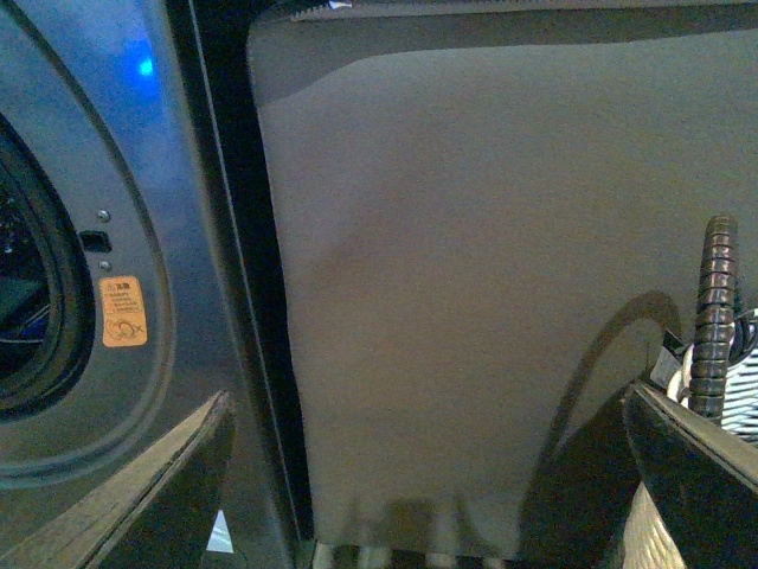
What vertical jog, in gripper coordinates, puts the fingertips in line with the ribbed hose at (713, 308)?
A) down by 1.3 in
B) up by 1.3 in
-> A
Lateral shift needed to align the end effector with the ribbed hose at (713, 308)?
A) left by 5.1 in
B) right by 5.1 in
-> B
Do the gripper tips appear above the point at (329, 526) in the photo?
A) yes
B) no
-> A
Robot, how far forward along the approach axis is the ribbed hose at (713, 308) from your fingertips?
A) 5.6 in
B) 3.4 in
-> B
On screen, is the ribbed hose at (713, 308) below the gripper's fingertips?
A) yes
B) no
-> B
